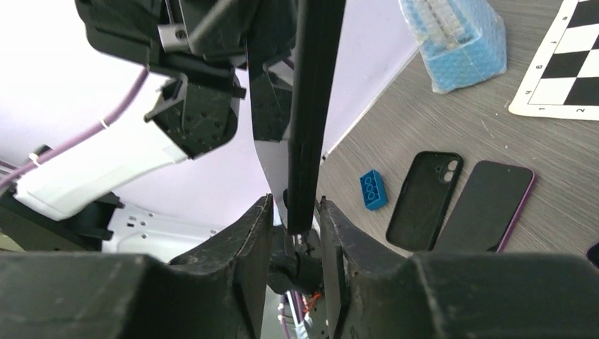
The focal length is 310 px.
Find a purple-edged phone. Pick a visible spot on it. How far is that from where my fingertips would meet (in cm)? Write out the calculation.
Where the fingertips would meet: pixel (294, 205), depth: about 14.9 cm
Purple-edged phone: pixel (496, 192), depth: about 36.2 cm
Forward = object depth - fingertip depth = 36.2 - 14.9 = 21.3 cm
Right of the fingertips: about 23.6 cm
Down from the fingertips: about 0.9 cm
Straight-line distance = sqrt(forward^2 + right^2 + down^2) = sqrt(21.3^2 + 23.6^2 + 0.9^2) = 31.8 cm
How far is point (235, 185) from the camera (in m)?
0.756
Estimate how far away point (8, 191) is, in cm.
30.6
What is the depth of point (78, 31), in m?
0.514
